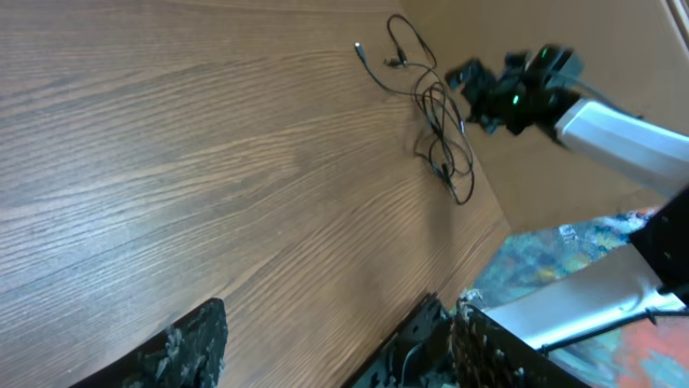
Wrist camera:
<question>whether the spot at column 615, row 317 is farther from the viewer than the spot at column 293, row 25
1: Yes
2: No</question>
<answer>2: No</answer>
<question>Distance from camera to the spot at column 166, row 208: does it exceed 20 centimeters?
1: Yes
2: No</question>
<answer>1: Yes</answer>
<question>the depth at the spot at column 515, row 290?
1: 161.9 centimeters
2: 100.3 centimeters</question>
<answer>2: 100.3 centimeters</answer>
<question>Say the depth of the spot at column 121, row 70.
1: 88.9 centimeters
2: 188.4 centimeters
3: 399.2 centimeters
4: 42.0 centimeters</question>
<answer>4: 42.0 centimeters</answer>
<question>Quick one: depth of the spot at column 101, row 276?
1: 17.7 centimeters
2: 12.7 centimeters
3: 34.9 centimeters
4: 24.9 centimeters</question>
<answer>3: 34.9 centimeters</answer>
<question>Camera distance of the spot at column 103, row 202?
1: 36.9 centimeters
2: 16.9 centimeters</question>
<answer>1: 36.9 centimeters</answer>
